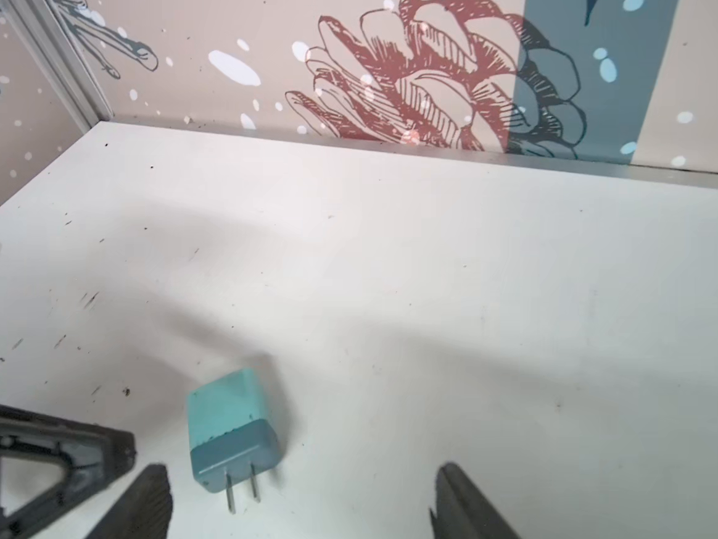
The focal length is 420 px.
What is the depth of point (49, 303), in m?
0.348
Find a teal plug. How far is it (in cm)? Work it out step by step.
Pixel: (231, 433)
Opposite edges: (191, 455), (273, 430)
Apparent size = sqrt((273 - 191)**2 + (455 - 430)**2) = 86 px
Physical size ~ 4.2 cm
Depth = focal length * physical size / apparent size = 420 * 4.2 / 86 = 20.5 cm
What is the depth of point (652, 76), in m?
0.281
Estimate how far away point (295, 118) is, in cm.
45.4
